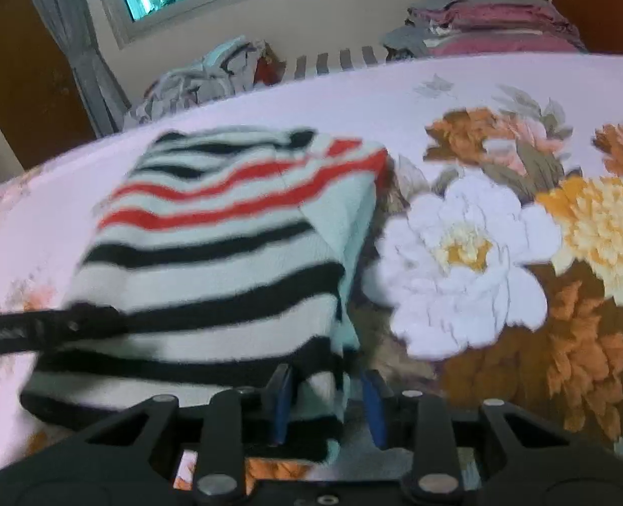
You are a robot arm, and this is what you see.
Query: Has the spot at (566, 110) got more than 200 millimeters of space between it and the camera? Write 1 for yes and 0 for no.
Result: 1
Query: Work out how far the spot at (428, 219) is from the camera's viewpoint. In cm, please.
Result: I'd estimate 24.8 centimeters.
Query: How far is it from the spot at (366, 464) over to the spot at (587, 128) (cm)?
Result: approx 35.1 centimeters
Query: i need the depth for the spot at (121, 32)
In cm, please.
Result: The spot at (121, 32) sits about 155.3 centimeters away.
